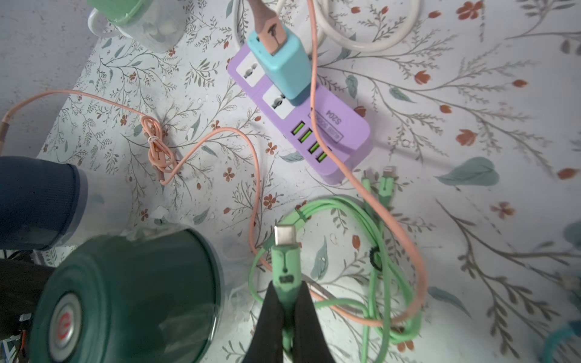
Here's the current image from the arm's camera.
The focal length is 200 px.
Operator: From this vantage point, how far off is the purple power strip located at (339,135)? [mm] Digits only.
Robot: 149
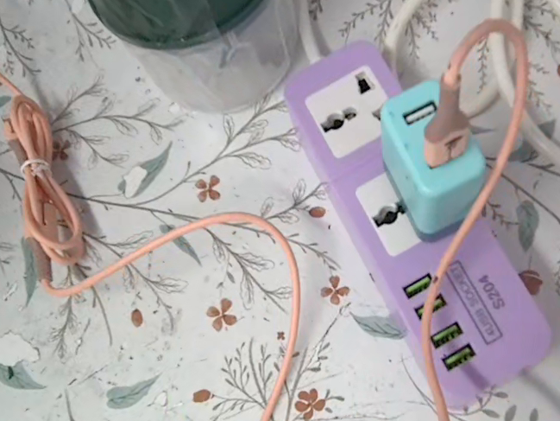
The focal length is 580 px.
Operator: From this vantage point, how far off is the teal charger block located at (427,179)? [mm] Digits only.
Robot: 197
